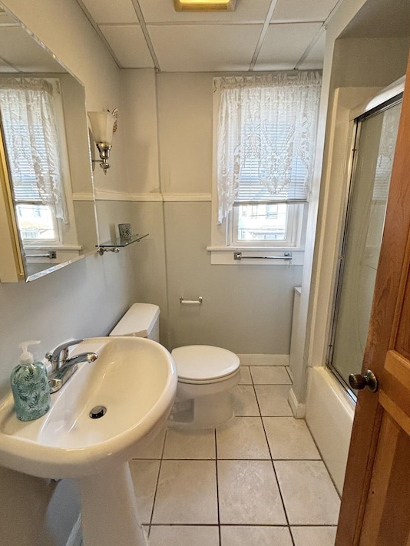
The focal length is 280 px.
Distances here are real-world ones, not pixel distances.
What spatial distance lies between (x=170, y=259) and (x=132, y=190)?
585 mm

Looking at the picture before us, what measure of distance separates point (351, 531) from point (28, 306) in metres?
1.35

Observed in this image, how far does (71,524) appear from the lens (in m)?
1.13

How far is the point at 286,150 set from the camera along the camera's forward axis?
6.29ft

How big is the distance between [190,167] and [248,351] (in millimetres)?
1567

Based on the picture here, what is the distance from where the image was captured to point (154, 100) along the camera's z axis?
6.18 feet

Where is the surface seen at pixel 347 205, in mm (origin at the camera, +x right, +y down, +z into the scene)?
(750, -357, 1471)

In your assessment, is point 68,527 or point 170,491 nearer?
point 68,527

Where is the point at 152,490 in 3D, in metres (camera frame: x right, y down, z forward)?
(-0.27, 1.09, 1.39)

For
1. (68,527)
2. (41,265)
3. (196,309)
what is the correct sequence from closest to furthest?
1. (41,265)
2. (68,527)
3. (196,309)

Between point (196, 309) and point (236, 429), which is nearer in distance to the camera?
point (236, 429)

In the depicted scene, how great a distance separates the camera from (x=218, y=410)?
68.6 inches

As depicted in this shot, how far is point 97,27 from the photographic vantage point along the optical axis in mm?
1393

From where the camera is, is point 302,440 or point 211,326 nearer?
point 302,440

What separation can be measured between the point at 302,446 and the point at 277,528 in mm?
495

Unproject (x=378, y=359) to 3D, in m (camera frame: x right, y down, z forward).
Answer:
(0.53, 0.26, 0.85)

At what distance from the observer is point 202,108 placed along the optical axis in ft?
6.37

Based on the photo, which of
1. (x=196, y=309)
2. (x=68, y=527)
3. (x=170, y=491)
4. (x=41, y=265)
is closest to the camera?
(x=41, y=265)

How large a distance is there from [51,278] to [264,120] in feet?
5.55

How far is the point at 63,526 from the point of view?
1072 mm

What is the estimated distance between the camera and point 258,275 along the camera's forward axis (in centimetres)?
221

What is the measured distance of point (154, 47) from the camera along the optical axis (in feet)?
5.22

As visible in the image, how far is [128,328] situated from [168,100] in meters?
1.57
